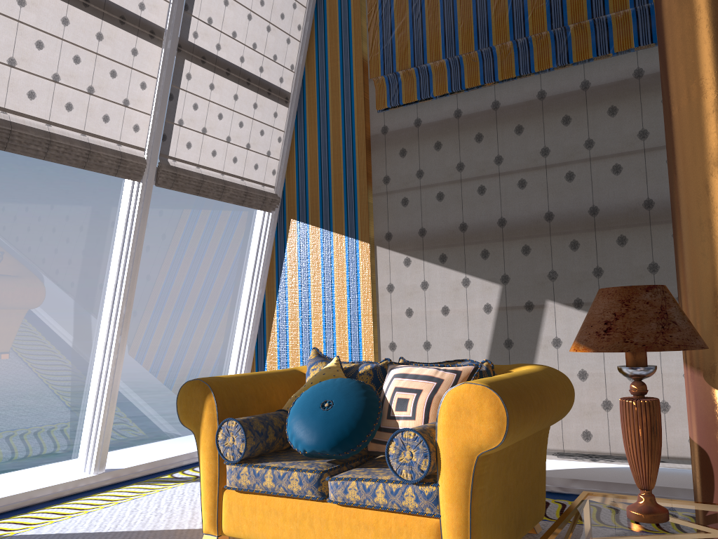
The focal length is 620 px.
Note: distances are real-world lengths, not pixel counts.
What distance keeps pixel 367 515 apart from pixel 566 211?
2.69 meters

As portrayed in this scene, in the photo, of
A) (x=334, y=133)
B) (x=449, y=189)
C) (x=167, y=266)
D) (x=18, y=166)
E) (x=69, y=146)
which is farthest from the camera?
(x=167, y=266)

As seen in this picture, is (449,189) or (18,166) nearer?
(449,189)

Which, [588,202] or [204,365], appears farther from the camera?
[204,365]

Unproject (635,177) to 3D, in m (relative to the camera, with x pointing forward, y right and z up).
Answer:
(4.19, 1.77, 0.67)

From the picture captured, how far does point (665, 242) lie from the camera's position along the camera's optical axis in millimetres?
4076

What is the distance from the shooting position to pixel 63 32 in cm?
377

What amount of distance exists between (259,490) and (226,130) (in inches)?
121

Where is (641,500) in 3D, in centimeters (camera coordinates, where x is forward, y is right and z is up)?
(210, 91, -76)

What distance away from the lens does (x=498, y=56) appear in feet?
15.3

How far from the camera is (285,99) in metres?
5.53

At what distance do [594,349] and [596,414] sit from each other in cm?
242

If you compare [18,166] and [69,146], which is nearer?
[69,146]

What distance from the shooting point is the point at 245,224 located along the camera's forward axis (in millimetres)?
31080

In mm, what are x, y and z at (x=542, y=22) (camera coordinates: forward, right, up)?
(4429, 1209, 1807)

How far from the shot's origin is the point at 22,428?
24.2 m

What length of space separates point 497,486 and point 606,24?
3.29m

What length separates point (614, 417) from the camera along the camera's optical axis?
417cm

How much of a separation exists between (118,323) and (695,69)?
385 centimetres

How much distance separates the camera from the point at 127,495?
13.6 ft

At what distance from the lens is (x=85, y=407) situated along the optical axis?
25.9 metres

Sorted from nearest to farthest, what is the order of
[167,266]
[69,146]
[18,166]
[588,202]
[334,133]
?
[69,146], [588,202], [334,133], [18,166], [167,266]

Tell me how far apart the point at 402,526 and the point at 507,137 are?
3.09 m
